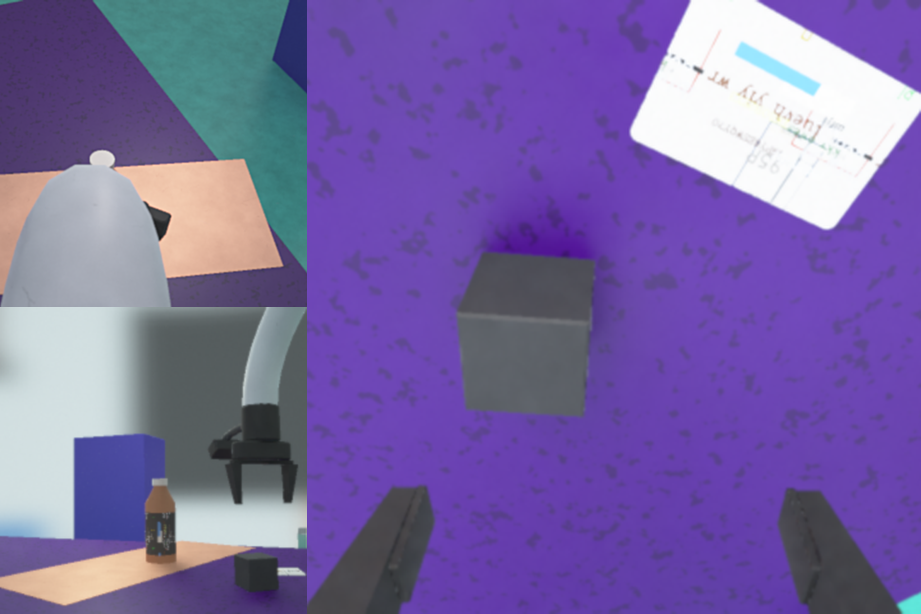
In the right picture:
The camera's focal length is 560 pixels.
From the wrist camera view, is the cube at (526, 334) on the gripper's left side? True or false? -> True
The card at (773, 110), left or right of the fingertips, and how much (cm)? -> Right by 5.6 centimeters
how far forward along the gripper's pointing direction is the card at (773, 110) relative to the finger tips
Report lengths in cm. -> 11.3 centimeters
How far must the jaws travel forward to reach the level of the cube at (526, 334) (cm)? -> 7.2 centimeters
